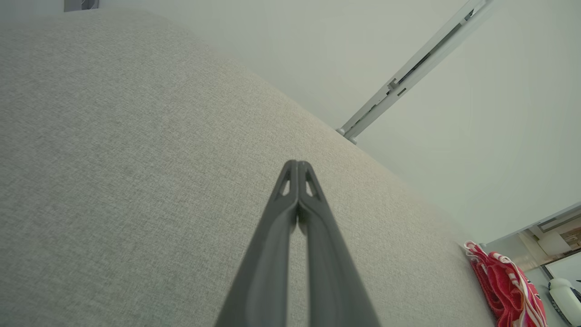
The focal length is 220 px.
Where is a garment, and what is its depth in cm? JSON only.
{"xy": [504, 286], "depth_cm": 39.1}
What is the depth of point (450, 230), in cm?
53.4
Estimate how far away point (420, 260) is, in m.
0.348
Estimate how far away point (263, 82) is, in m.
0.436
